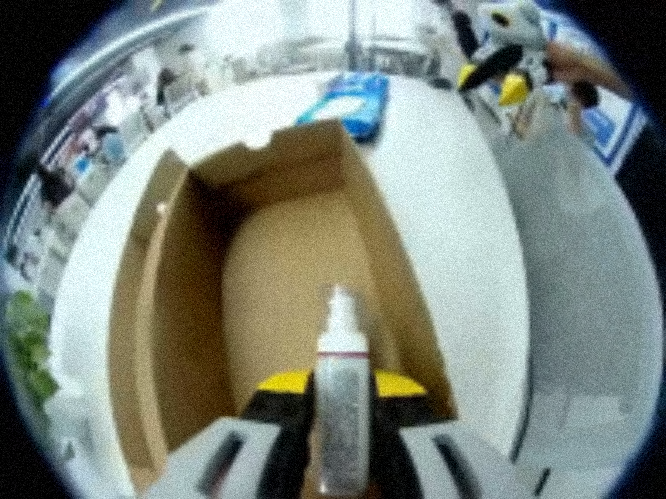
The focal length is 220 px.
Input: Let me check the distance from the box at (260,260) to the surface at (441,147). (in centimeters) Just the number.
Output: 31.2
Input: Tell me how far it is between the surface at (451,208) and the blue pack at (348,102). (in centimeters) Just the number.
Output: 24.1
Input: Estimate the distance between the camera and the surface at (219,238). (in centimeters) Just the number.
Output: 20.7
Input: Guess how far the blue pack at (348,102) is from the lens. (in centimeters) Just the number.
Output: 28.2
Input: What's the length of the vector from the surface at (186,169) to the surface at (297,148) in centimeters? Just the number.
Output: 11.1
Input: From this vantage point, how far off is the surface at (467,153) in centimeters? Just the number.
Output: 27.8
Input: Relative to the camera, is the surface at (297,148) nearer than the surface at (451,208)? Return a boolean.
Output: True
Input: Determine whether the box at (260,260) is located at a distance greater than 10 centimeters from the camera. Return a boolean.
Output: True
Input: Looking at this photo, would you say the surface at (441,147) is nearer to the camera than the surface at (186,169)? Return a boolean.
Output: False
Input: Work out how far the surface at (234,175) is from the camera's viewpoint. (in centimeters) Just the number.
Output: 18.3
